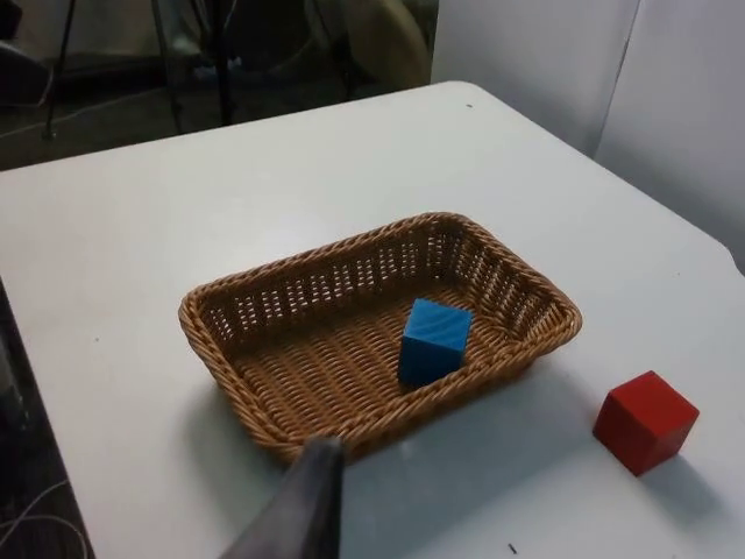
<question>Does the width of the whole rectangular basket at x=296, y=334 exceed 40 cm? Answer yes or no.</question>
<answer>no</answer>
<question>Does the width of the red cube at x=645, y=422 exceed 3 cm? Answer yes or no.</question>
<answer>yes</answer>
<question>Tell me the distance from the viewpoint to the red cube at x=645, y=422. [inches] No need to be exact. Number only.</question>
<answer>21</answer>
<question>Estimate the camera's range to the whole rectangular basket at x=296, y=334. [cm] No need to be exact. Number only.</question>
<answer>63</answer>
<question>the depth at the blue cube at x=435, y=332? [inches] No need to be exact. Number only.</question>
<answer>22</answer>
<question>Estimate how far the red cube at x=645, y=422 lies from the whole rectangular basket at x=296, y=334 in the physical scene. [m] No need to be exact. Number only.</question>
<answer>0.29</answer>
